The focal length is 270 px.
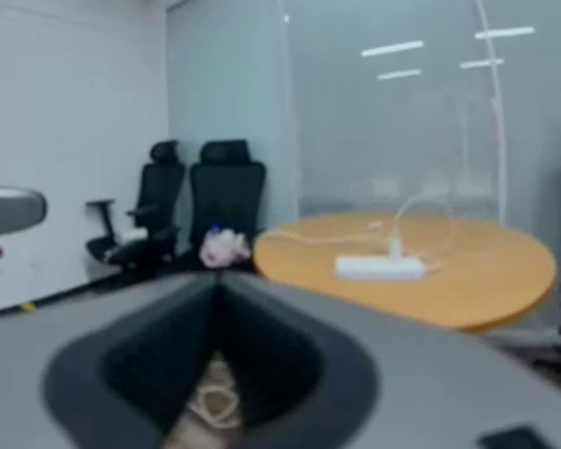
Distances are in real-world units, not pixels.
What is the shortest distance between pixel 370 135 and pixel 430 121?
30.8 centimetres

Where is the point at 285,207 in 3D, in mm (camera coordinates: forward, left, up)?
(1734, -36, 105)

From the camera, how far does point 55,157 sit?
4.600 feet

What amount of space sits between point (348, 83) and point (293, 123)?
38.9cm

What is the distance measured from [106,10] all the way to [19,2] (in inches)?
27.98

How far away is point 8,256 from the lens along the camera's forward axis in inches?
49.32

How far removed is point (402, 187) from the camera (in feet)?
4.594

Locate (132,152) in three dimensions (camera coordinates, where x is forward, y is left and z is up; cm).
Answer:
(190.9, 116.3, 53.1)

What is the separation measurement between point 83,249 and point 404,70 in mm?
2321

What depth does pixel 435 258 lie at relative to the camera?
83.0 cm

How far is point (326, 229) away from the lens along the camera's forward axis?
1198mm

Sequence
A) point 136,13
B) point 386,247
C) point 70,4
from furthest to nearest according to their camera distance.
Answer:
point 136,13
point 70,4
point 386,247

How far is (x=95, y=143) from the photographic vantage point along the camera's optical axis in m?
1.629

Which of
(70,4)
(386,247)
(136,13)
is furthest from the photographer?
(136,13)

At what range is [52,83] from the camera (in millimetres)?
1246

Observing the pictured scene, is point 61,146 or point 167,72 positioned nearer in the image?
point 61,146

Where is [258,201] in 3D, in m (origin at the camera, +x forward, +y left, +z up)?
(1.663, 0.128, 0.134)

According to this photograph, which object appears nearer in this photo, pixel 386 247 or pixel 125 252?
pixel 386 247

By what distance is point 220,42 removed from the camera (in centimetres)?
159.0

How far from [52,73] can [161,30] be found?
101.8 cm

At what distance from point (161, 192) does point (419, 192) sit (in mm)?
1619

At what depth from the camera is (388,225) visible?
121.5 centimetres

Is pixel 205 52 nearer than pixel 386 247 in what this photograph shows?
No
